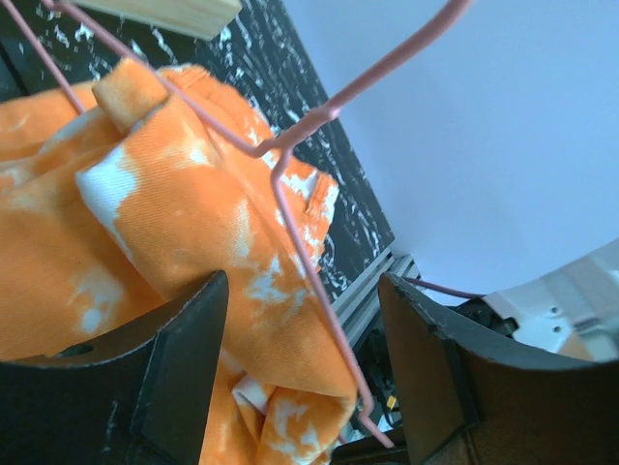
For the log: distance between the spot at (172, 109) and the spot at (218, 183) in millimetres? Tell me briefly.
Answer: About 30 millimeters, straight-line.
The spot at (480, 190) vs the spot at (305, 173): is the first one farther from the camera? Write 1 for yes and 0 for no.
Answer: 1
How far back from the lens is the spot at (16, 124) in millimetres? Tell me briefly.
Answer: Somewhere near 190 millimeters.
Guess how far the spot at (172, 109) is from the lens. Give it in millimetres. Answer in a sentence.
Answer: It's about 134 millimeters away.
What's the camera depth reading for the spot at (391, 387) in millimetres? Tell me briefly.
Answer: Around 411 millimeters.
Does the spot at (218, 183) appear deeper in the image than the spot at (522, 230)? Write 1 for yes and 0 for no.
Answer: 0
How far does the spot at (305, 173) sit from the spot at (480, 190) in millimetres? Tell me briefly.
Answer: Around 391 millimeters.
